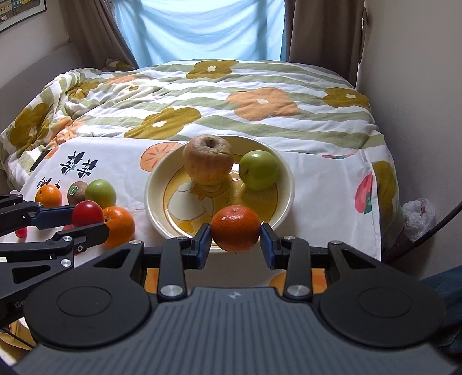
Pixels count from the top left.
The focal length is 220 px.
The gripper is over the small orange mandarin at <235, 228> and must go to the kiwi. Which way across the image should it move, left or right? Left
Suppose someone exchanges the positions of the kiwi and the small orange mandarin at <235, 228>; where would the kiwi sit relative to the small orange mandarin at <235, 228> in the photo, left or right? Right
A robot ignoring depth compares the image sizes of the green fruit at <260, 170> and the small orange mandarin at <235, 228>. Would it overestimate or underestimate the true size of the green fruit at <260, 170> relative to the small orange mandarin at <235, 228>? Underestimate
